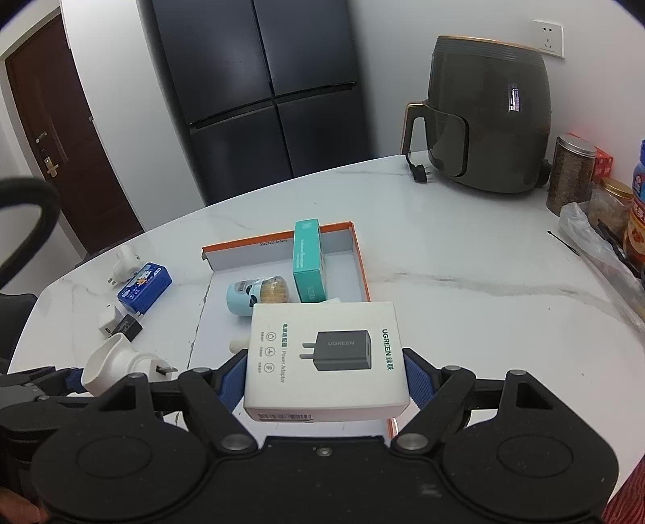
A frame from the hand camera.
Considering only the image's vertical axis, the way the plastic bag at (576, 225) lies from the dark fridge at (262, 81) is down.
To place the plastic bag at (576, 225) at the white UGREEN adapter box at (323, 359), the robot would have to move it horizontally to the left in the image.
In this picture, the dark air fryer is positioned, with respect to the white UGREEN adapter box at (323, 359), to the right.
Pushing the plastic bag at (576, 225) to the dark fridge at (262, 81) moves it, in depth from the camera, farther
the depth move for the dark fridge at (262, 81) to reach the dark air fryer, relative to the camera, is closer
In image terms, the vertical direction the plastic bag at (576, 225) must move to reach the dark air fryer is up.
